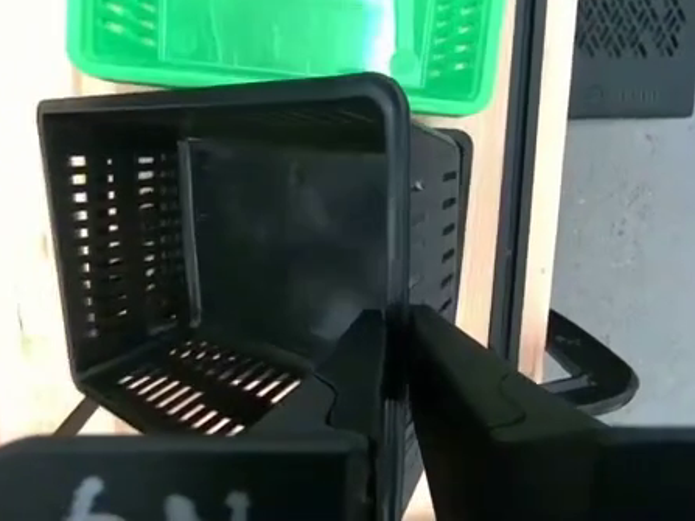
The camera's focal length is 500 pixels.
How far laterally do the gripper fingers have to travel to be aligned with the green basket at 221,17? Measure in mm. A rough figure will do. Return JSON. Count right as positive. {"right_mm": -75}
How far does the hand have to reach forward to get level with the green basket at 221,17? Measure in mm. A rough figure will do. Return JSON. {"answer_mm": 200}
